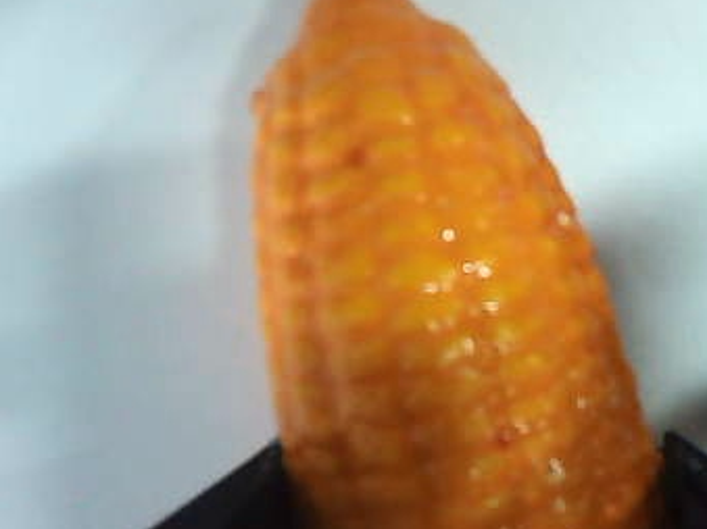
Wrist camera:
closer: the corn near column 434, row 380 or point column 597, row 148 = The corn near column 434, row 380.
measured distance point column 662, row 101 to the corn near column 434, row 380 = 7 cm.
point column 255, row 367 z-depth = 15 cm.
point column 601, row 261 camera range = 15 cm.
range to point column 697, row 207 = 15 cm.
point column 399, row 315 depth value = 11 cm.
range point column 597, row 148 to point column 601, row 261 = 2 cm.
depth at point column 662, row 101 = 14 cm.
